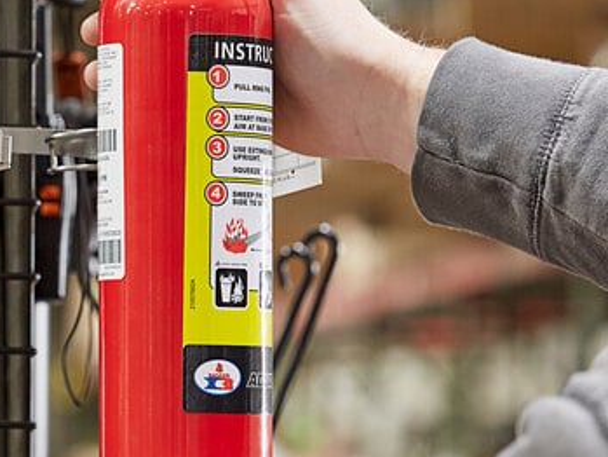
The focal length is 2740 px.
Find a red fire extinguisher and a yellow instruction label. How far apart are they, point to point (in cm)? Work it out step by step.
Red fire extinguisher: pixel (187, 171), depth ≈ 130.8 cm
Yellow instruction label: pixel (229, 220), depth ≈ 131.3 cm
Offset across the image ≈ 3.1 cm
Depth offset = 131.3 - 130.8 = 0.5 cm
Straight-line distance = sqrt(offset across the image^2 + depth offset^2) = sqrt(3.1^2 + 0.5^2) = 3.1 cm
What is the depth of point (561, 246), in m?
1.394
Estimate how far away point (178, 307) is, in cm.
130.9
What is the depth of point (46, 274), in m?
1.631
